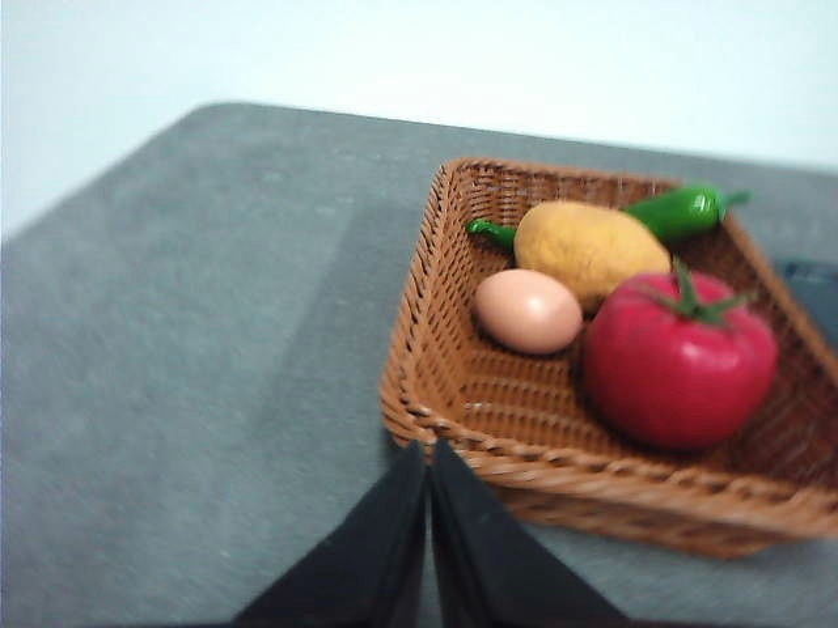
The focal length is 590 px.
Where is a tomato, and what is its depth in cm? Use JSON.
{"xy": [678, 363], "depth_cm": 24.1}
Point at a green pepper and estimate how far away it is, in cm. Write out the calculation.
Pixel: (682, 212)
Endpoints: (681, 187), (696, 233)
Apparent size = sqrt((696 - 681)**2 + (233 - 187)**2) = 48 px
Actual size ~ 3.2 cm
Distance = focal length * actual size / apparent size = 590 * 3.2 / 48 = 39.3 cm
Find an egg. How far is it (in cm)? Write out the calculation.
Pixel: (525, 308)
Endpoints: (515, 350), (540, 273)
Apparent size = sqrt((540 - 515)**2 + (350 - 273)**2) = 81 px
Actual size ~ 4.4 cm
Distance = focal length * actual size / apparent size = 590 * 4.4 / 81 = 32.0 cm
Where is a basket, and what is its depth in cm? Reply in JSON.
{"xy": [513, 412], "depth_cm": 29.1}
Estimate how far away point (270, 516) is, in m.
0.241
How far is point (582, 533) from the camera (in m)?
0.251
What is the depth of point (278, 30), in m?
0.653
